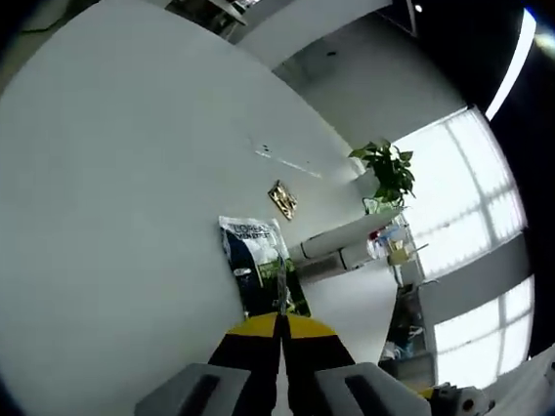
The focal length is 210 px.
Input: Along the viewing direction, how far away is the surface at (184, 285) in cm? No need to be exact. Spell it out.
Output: Sixteen centimetres
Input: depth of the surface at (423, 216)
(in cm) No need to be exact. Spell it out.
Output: One hundred ninety-seven centimetres
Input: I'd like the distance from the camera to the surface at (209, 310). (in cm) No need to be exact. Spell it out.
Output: Sixteen centimetres
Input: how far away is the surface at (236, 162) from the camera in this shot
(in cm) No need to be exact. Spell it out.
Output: Thirty centimetres
